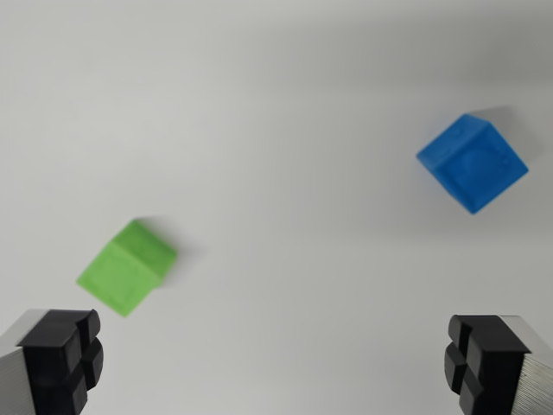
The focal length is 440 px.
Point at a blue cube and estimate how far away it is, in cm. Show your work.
Location: (473, 162)
Edge pixels: (445, 131), (499, 193)
Span in pixels = √((499 - 445)² + (193 - 131)²) = 82 px
True span ≈ 6.8 cm
Depth = focal length · true span / span in pixels = 440 · 6.8 / 82 = 36.5 cm
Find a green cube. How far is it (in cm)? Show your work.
Location: (133, 264)
Edge pixels: (103, 301), (155, 236)
Span in pixels = √((155 - 103)² + (301 - 236)²) = 83 px
True span ≈ 7.3 cm
Depth = focal length · true span / span in pixels = 440 · 7.3 / 83 = 38.7 cm
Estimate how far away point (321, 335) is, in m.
0.45
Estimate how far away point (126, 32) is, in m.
0.37
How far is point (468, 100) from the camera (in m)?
0.38
